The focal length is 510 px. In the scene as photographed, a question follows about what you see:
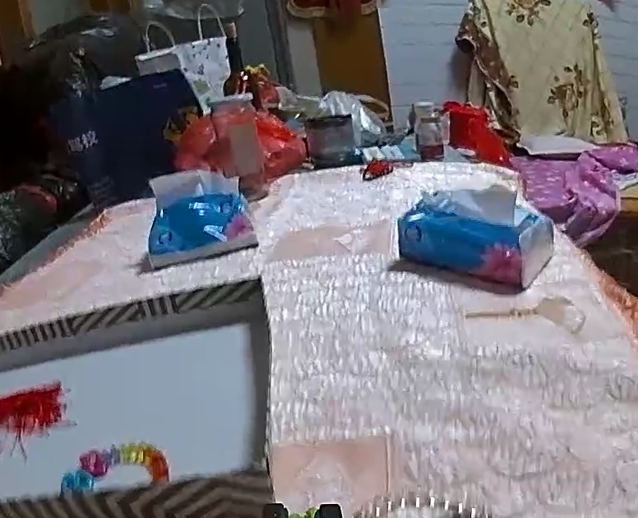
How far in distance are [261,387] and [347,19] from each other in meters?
2.726

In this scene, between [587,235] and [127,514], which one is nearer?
[127,514]

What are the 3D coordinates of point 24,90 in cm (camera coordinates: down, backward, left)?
(-57.6, -132.1, 86.9)

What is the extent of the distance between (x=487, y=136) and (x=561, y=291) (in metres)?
1.487

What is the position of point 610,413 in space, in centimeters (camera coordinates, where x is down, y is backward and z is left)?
(8.5, -27.2, -18.6)

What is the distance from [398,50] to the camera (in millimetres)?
2718

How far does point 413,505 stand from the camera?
231mm

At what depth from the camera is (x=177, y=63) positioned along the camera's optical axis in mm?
1115

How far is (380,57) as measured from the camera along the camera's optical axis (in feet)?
8.910

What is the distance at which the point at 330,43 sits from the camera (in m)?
2.695

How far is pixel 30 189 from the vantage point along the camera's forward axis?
3.585 ft

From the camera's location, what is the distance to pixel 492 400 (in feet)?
0.981

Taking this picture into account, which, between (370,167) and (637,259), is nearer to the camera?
(370,167)

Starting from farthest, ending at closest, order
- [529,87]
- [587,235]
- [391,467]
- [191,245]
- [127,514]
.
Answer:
[529,87] → [587,235] → [191,245] → [391,467] → [127,514]

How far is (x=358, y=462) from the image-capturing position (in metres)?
0.264

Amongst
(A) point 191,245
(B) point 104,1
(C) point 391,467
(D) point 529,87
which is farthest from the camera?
(D) point 529,87

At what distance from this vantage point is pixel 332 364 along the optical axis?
360mm

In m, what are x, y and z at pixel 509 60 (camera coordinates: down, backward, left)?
(-1.179, -2.596, -1.057)

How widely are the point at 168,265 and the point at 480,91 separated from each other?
259.4cm

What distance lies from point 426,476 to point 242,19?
2040mm

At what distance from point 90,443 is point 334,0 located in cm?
271.7

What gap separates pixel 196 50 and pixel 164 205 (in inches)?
26.86

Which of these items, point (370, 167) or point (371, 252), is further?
point (370, 167)
